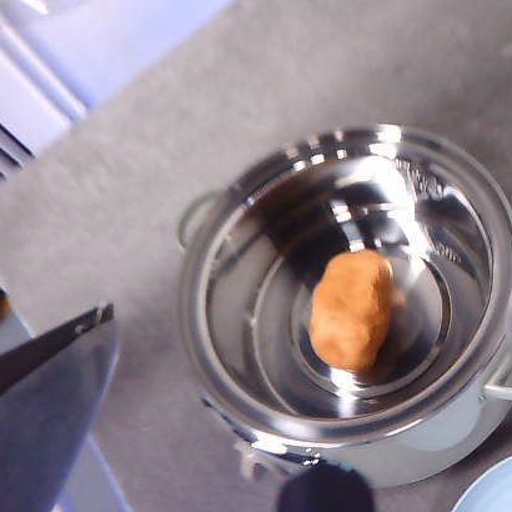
Input: A puck slides from the orange-brown potato horizontally toward the right border of the image. Will it go over the image's central vertical line?
Output: no
Input: Is there more horizontal room between the orange-brown potato and the right edge of the photo than between it and the left edge?
Output: no
